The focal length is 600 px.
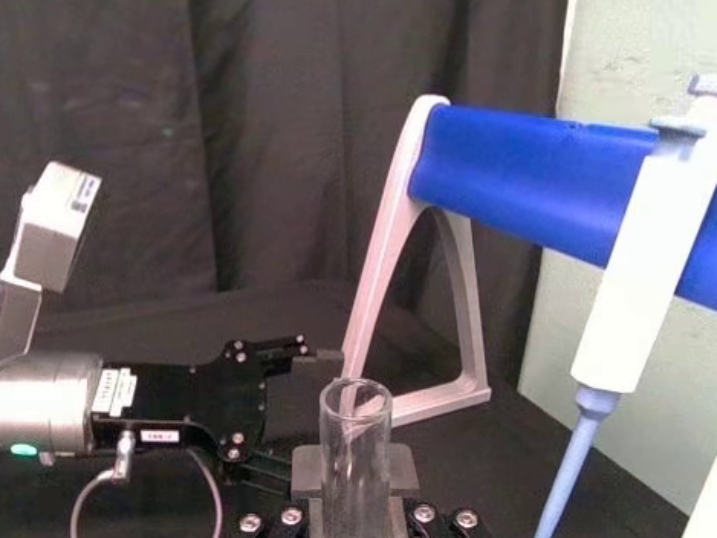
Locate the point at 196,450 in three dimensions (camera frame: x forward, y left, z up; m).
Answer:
(0.347, 0.095, -0.107)

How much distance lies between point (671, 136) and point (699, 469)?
679mm

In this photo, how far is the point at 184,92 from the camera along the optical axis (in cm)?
69.9

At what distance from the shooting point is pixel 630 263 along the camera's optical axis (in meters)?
0.268

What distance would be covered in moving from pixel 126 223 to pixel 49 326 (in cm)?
15.5

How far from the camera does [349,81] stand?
783mm

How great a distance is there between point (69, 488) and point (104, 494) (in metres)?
0.031

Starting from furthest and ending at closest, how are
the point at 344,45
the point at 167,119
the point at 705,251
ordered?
the point at 344,45, the point at 167,119, the point at 705,251

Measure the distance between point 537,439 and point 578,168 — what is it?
292 millimetres

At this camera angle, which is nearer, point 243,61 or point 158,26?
point 158,26

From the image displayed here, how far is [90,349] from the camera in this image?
65.2 centimetres

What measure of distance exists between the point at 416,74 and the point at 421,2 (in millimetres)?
88

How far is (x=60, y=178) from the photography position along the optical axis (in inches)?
9.77

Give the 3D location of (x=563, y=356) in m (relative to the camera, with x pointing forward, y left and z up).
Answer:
(0.954, -0.313, -0.135)

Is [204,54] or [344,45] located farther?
[344,45]

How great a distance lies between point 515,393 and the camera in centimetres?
60.8

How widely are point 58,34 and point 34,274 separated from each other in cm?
49.3

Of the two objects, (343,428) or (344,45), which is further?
(344,45)

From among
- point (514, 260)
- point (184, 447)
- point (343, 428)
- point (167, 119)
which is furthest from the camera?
point (514, 260)

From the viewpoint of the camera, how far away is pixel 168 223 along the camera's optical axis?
2.465ft

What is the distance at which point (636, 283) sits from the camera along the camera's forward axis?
267 mm

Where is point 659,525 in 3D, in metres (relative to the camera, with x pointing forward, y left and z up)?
(0.448, -0.215, -0.184)

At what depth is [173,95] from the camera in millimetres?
695
